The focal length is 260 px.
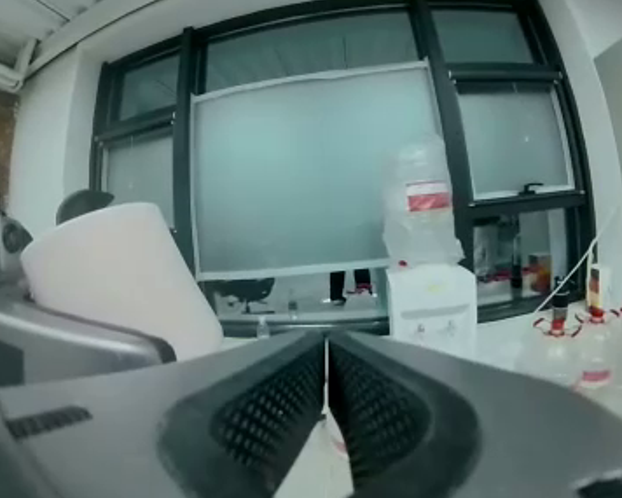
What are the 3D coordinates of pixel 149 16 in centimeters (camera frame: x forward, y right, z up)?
(126.2, -118.0, 157.7)

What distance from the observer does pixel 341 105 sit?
140.7cm

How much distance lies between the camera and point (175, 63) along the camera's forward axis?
1644 mm

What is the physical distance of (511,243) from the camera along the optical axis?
4.932 ft

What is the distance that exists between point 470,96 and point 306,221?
125.4 cm

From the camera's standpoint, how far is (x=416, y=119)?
134.5 centimetres

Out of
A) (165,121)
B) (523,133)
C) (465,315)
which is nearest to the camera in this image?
(465,315)

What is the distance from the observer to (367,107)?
1383mm

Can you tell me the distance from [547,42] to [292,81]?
1.777 meters

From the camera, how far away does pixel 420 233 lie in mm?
858

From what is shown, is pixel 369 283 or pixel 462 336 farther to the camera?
pixel 369 283

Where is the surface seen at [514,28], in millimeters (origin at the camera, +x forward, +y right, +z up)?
(1176, 1468, 1513)

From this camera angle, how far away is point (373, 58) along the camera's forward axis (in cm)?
141.1

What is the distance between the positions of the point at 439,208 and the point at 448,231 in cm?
9.7

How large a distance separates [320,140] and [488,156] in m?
1.003

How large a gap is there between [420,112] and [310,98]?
0.672 metres

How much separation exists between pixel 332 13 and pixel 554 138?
1709mm

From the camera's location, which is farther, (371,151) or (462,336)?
(371,151)

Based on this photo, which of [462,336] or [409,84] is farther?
[409,84]

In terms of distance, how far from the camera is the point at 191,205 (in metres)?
1.604

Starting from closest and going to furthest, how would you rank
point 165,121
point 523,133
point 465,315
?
point 465,315 → point 523,133 → point 165,121

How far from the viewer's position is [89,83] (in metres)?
1.551

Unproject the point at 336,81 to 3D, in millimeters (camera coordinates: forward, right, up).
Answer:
(1392, 150, 1011)
